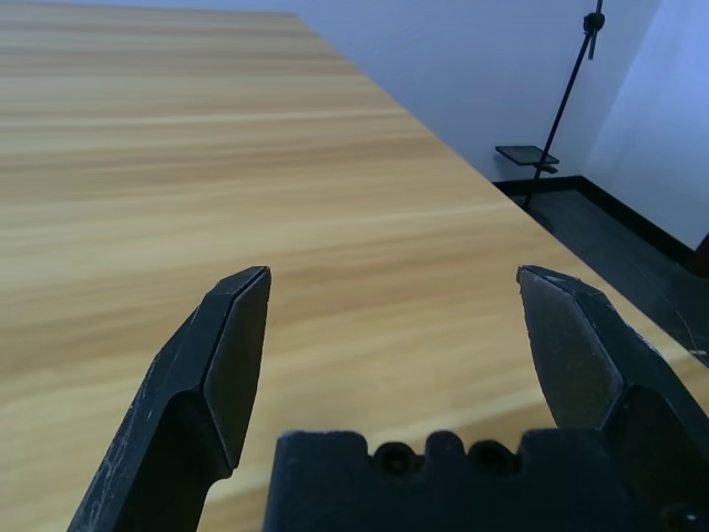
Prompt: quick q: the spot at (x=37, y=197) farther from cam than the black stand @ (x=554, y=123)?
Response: No.

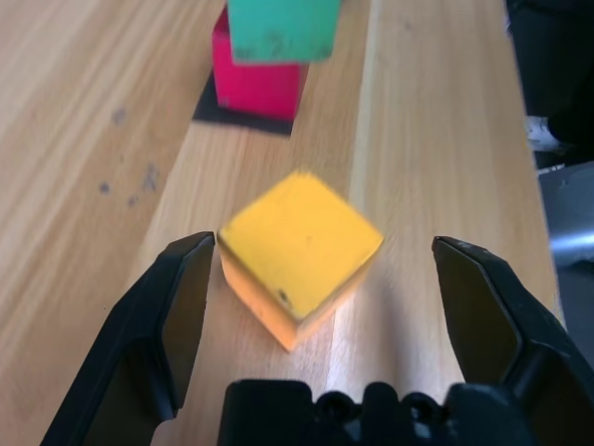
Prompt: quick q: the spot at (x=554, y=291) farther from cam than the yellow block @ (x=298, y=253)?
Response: Yes.

